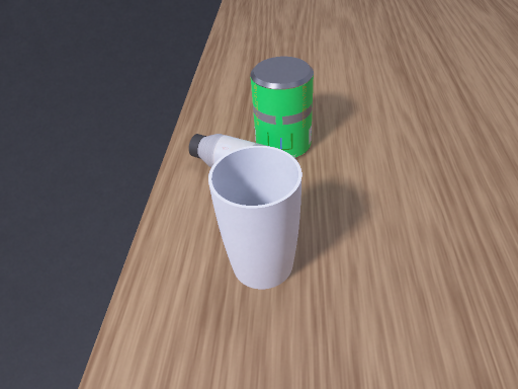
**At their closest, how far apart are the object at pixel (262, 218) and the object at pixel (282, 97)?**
12.2 centimetres

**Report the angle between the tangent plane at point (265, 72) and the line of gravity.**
90°

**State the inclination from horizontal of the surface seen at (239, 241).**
87°

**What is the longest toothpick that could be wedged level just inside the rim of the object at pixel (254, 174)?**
7.1 centimetres

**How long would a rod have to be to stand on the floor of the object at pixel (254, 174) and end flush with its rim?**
11.6 centimetres

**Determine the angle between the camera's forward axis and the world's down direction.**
46°

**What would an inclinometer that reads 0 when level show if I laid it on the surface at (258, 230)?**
89°

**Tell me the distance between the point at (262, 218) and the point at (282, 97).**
19.7 centimetres

